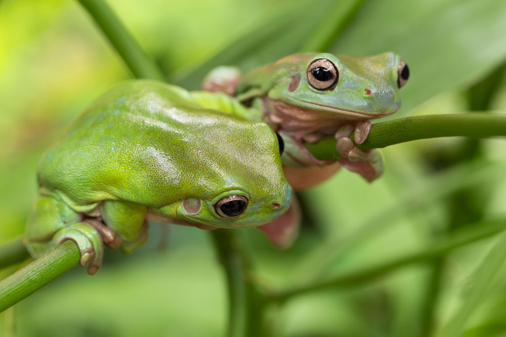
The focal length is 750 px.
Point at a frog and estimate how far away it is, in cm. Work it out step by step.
Position in the image: (156, 171)
Opposite edges: (34, 203), (281, 144)
Size in pixels = √((281 - 34)² + (203 - 144)²) = 254 px
True size ≈ 6.5 cm
Depth = focal length · true size / size in pixels = 750 · 6.5 / 254 = 19.2 cm
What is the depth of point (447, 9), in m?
0.250
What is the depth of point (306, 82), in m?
0.198
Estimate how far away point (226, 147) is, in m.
0.189
